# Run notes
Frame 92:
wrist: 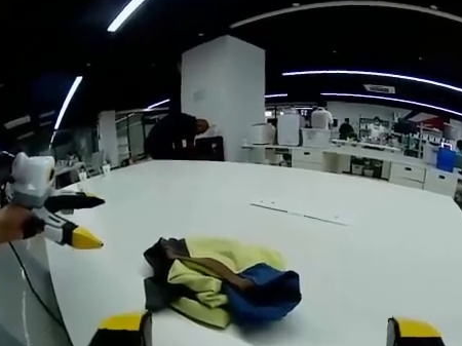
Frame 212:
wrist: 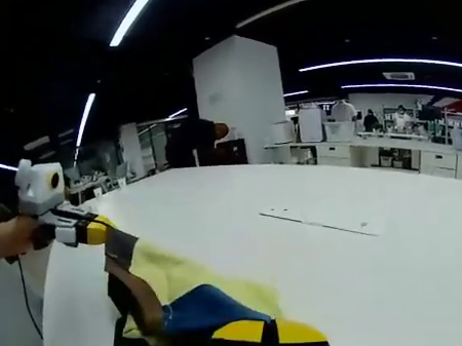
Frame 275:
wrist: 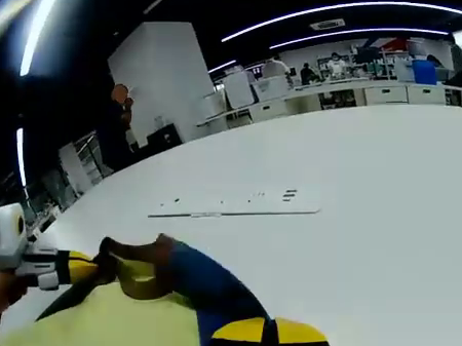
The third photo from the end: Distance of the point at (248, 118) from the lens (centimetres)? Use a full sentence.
The point at (248, 118) lies at roughly 341.1 centimetres from the camera.
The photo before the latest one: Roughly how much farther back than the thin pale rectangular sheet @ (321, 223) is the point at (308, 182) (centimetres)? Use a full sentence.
Relative to the thin pale rectangular sheet @ (321, 223), the point at (308, 182) is further back by 34.5 centimetres.
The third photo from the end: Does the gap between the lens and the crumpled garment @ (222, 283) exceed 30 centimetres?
no
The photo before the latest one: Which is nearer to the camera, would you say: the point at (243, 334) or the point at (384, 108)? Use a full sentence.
Comparing the point at (243, 334) with the point at (384, 108), the nearer to the camera is the point at (243, 334).
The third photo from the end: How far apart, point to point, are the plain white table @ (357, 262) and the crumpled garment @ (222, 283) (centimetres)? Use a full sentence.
Measured point to point, the plain white table @ (357, 262) and the crumpled garment @ (222, 283) are 25.0 centimetres apart.
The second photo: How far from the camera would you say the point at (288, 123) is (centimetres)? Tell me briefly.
The point at (288, 123) is at a depth of 263.4 centimetres.
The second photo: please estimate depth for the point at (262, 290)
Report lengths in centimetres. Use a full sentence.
Measured from the camera, the point at (262, 290) is 23.6 centimetres away.
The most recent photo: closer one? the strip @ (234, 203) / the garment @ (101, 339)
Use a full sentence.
For the strip @ (234, 203) versus the garment @ (101, 339), closer to the camera is the garment.
